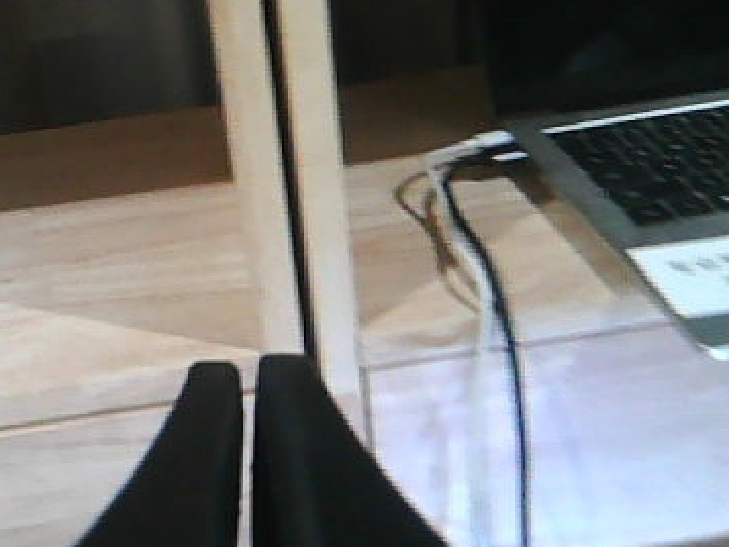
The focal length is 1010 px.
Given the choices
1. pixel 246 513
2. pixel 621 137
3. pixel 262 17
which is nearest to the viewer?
pixel 246 513

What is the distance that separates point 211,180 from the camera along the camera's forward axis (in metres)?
0.572

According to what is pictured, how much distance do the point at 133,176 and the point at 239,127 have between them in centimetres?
22.8

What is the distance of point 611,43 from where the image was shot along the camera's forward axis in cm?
60.5

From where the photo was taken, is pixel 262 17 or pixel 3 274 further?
pixel 3 274

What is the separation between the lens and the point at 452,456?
1.576ft

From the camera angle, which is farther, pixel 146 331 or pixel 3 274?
pixel 3 274

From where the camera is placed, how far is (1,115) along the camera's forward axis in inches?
29.04

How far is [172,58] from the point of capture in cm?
74.7

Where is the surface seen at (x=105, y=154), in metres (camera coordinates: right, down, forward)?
(-0.164, -0.075, 0.627)

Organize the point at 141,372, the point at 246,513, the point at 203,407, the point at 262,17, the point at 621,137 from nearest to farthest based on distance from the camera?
the point at 203,407, the point at 246,513, the point at 262,17, the point at 141,372, the point at 621,137

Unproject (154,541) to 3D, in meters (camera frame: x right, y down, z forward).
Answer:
(-0.016, 0.021, 0.080)

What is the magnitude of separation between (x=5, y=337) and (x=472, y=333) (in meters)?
0.208

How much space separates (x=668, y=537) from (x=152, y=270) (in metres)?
0.285

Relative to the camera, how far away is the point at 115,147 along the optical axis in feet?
2.075

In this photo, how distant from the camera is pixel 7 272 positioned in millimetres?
499

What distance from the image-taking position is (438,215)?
0.526 metres

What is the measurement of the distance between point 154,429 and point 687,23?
1.288ft

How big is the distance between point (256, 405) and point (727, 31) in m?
0.578

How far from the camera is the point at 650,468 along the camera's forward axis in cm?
50.9

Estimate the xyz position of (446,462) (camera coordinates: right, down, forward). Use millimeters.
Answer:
(36, 86, 482)

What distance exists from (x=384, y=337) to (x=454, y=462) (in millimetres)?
77

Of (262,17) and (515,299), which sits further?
(515,299)
